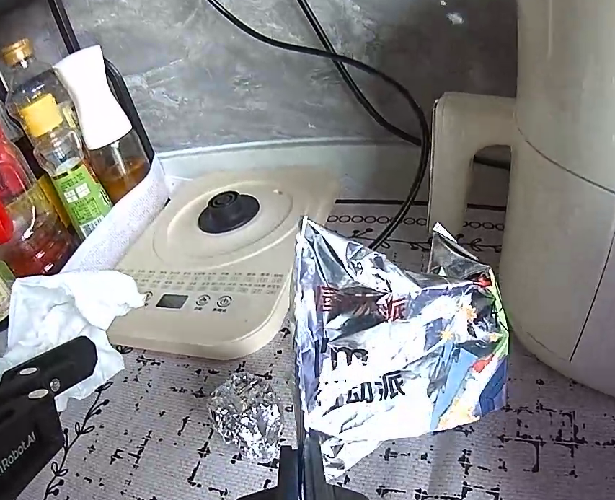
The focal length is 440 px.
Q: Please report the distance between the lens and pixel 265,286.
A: 30.9 cm
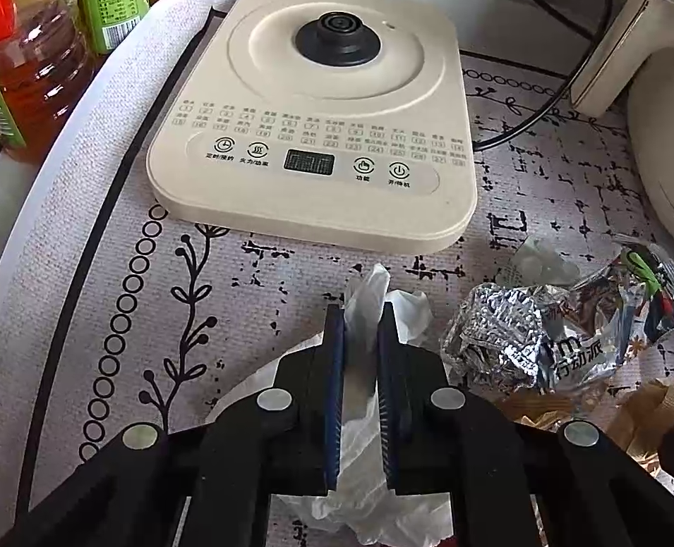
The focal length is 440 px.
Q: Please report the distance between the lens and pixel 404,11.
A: 28.4 cm
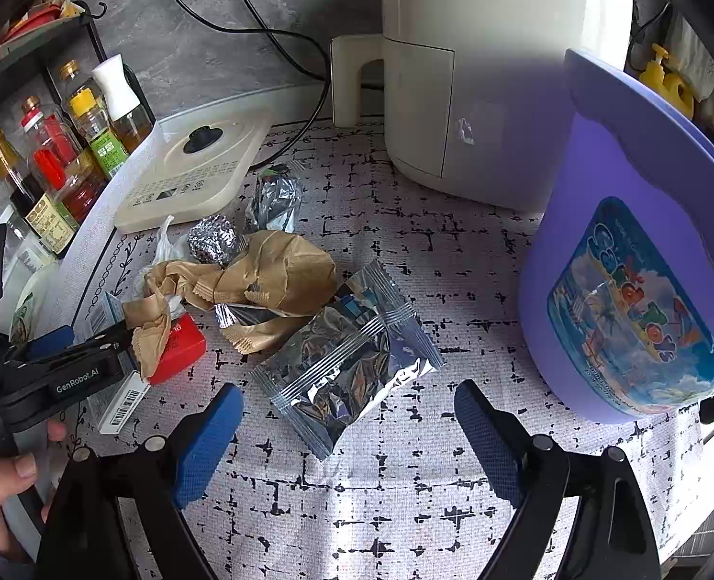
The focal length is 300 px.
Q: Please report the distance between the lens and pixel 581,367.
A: 11.0 cm
